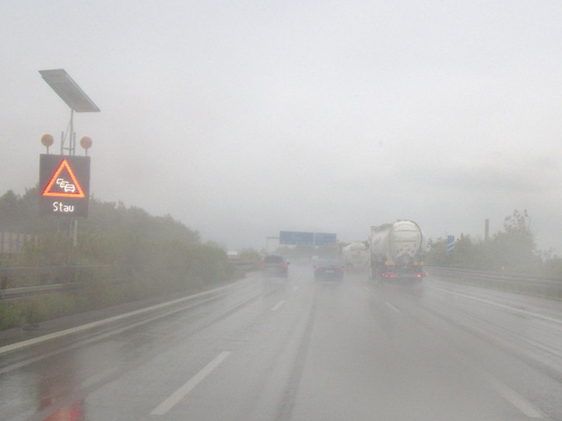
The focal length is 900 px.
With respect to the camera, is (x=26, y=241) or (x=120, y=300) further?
(x=120, y=300)

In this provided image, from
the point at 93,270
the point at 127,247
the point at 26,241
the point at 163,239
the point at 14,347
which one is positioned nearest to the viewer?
the point at 14,347

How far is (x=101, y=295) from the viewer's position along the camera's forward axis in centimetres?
2511

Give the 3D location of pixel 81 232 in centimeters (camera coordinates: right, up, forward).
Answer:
(-583, -62, 2723)

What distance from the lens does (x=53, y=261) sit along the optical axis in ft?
75.6

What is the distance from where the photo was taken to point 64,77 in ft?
88.9

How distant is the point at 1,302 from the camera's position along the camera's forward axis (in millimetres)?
17787

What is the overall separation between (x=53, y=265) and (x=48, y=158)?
582 cm

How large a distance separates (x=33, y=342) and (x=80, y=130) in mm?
12017

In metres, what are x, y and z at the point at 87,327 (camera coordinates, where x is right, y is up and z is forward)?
(-4.09, -2.38, 19.52)

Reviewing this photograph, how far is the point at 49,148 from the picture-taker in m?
27.2

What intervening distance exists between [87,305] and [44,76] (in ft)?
24.5

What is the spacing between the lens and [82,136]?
27.2 meters

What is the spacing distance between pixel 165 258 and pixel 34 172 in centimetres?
908

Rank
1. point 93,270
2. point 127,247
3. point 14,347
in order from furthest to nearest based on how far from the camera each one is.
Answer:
point 127,247 > point 93,270 > point 14,347

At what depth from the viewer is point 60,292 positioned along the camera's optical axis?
22266mm

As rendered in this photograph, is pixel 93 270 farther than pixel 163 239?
No

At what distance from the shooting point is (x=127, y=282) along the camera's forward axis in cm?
2918

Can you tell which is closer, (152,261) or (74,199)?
(74,199)

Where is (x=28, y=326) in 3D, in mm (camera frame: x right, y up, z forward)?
(-5212, -2294, 19165)

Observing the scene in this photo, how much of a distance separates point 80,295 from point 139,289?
6519 mm

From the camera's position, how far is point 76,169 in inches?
1071

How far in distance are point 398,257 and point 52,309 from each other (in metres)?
33.6
